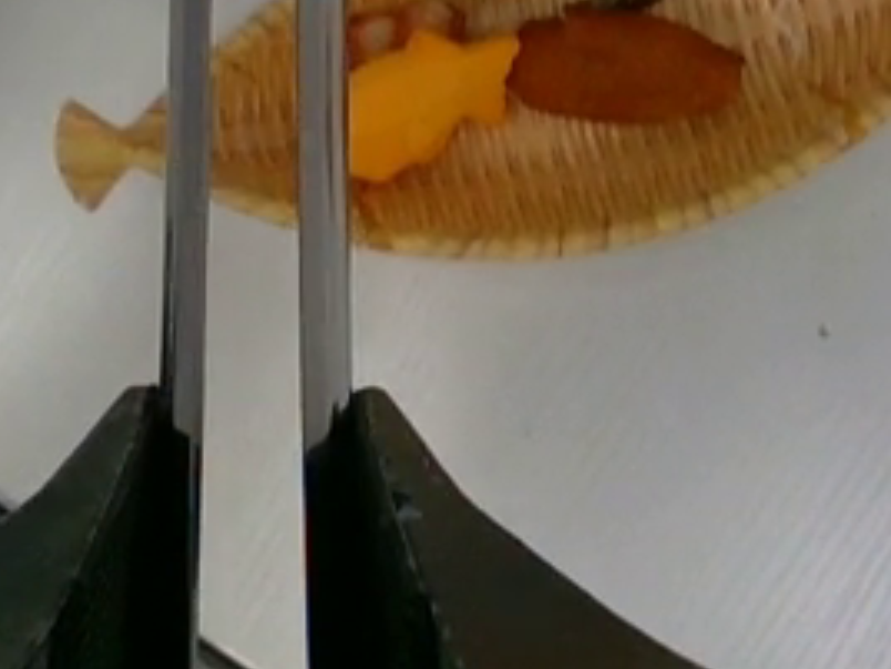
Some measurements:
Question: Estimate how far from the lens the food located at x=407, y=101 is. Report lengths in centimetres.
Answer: 37.3 cm.

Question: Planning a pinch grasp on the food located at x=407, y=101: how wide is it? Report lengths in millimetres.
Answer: 31 mm.

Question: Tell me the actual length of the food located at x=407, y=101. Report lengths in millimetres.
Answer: 56 mm.

